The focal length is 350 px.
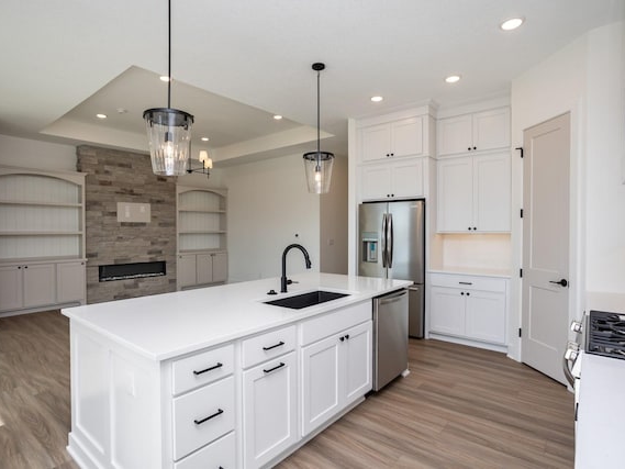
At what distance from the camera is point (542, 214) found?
10.7 feet

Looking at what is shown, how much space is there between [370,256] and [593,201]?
2.38 meters

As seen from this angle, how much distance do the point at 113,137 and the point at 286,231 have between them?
345 centimetres

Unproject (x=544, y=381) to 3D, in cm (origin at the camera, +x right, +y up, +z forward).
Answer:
(204, -129, 309)

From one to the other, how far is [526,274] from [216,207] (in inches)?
253

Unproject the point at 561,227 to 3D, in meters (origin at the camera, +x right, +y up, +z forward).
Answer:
(2.14, 0.06, 3.03)

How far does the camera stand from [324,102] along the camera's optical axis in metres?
4.12

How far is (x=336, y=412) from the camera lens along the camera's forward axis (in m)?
2.35

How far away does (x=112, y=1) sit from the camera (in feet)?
7.42

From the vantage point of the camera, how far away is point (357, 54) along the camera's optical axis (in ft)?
9.86

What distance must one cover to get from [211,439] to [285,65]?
295 centimetres

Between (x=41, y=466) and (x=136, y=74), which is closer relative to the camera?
(x=41, y=466)

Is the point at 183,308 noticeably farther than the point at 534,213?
No

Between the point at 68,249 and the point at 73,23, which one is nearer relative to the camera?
the point at 73,23

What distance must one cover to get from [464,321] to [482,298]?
353 millimetres

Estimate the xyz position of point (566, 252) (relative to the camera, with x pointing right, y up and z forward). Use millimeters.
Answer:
(2144, -149, 2979)

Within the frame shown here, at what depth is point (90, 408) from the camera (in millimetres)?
1896

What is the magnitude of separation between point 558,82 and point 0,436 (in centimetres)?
496

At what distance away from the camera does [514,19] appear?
99.1 inches

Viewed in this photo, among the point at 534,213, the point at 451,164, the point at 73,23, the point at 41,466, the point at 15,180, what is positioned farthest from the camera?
the point at 15,180

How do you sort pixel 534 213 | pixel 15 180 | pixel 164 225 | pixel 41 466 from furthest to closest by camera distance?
pixel 164 225
pixel 15 180
pixel 534 213
pixel 41 466

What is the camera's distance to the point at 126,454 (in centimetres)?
161

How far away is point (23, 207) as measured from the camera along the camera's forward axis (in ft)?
18.1
